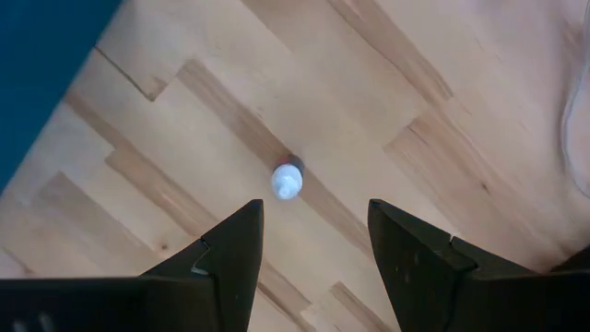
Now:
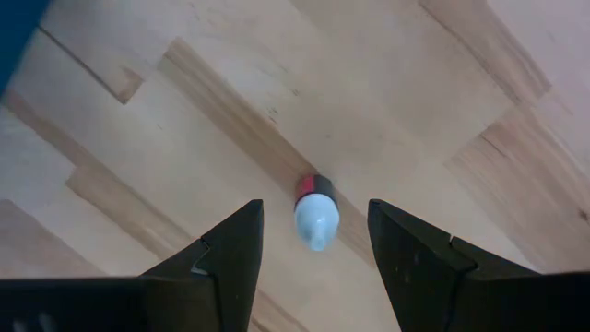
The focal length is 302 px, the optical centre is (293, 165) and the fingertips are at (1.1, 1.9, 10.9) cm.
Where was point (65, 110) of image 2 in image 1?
[109, 105]
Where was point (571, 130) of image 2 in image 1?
[470, 124]
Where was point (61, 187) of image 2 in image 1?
[101, 163]
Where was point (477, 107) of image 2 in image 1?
[403, 106]
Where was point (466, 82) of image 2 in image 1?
[394, 89]
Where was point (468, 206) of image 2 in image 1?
[402, 179]
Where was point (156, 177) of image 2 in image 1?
[173, 155]
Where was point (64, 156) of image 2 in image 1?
[105, 139]
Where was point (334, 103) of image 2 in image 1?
[303, 103]
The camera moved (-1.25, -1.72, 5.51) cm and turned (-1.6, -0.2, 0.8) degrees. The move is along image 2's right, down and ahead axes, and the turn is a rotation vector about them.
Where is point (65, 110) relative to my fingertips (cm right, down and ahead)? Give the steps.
Match in image 1: (109, 105)
Lens distortion: small
Without the rotation = (109, 105) rotated by (1.6, 0.2, -0.8) degrees = (108, 99)
Disparity in x = 108 - 65 = 43 px
Pixels from centre = 108 - 293 = -185 px
Depth = (focal length · move right - pixels from centre · move ahead) / disparity = (302 · (-1.25) - (-185) · 5.51) / 43 = (-377.5 - (-1019.35)) / 43 = 641.85 / 43 = 14.9 cm
Right of the camera ≈ -11.4 cm
Down from the camera ≈ -2.8 cm
From the fingertips = (right, down, depth) - fingertips = (-11.4, -2.8, 14.9) - (1.1, 1.9, 10.9) = (-12.5, -4.7, 4.0) cm
Between the fingers? no
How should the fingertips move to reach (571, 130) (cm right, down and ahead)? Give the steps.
Match in image 1: (470, 124)
Lens distortion: small
Without the rotation = (470, 124) rotated by (1.6, 0.2, -0.8) degrees = (472, 113)
Disparity in x = 472 - 571 = -99 px
Pixels from centre = 472 - 293 = 179 px
Depth = (focal length · move right - pixels from centre · move ahead) / disparity = (302 · (-1.25) - 179 · 5.51) / (-99) = (-377.5 - 986.29) / (-99) = -1363.79 / (-99) = 13.8 cm
Right of the camera ≈ 12.9 cm
Down from the camera ≈ -1.6 cm
From the fingertips = (right, down, depth) - fingertips = (12.9, -1.6, 13.8) - (1.1, 1.9, 10.9) = (11.8, -3.5, 2.9) cm
Between the fingers? no
